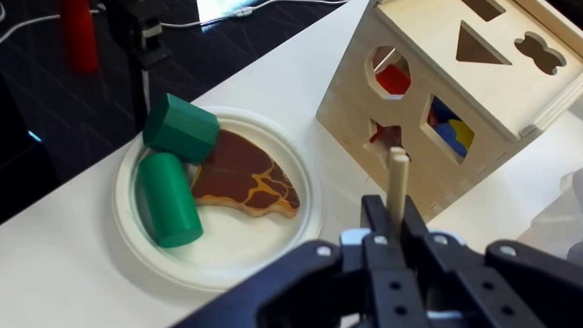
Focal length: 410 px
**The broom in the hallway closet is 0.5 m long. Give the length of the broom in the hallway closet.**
0.5 m

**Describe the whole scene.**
A robot gripper reaches over a white table that holds a round plate and a wooden shape-sorting box. On the plate are two green blocks and a brown toy steak, and some colourful pieces can be seen through the holes of the box. A dark floor with a white cable is visible beyond the table.

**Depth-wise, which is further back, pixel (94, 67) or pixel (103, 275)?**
pixel (94, 67)

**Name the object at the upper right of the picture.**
It is a wooden shape-sorter box with cut-out holes.

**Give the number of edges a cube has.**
12 edges

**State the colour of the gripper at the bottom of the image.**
Black

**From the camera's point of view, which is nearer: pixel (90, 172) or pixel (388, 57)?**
pixel (90, 172)

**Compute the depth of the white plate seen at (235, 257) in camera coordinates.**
approximately 0.295 m

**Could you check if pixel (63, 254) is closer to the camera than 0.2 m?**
no

